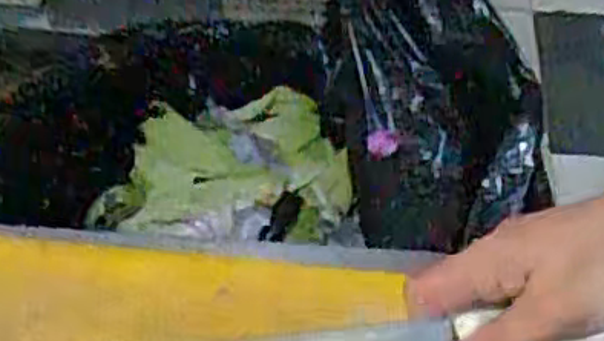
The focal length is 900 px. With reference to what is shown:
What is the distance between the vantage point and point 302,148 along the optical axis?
3.583 ft

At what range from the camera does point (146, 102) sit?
42.49 inches

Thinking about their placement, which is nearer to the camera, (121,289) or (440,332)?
(440,332)

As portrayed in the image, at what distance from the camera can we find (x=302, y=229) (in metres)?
1.073

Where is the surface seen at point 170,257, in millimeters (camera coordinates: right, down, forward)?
(-69, 46, 485)

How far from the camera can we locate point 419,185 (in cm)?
99.9

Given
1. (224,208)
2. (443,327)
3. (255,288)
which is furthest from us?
(224,208)

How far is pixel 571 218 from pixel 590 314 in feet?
0.132

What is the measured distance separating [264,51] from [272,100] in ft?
0.193

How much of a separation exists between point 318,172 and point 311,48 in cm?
14.7

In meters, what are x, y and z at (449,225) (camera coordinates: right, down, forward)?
(0.166, 0.061, 0.992)

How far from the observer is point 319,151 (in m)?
1.091

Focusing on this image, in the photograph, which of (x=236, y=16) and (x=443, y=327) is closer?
(x=443, y=327)

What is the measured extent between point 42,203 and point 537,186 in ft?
1.853

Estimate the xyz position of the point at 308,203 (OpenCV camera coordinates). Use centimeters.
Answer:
(0.9, 4.0, 107.9)

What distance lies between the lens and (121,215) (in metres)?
1.079

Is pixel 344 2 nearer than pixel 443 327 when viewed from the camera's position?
No

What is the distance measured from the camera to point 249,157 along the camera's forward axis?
108.2 cm

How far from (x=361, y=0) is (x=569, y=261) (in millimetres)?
803

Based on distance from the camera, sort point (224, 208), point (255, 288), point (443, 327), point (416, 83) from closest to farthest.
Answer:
point (443, 327)
point (255, 288)
point (416, 83)
point (224, 208)

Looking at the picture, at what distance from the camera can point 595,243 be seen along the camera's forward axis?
0.353 meters

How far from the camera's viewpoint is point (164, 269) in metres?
0.483

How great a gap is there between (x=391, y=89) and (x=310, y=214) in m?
0.200
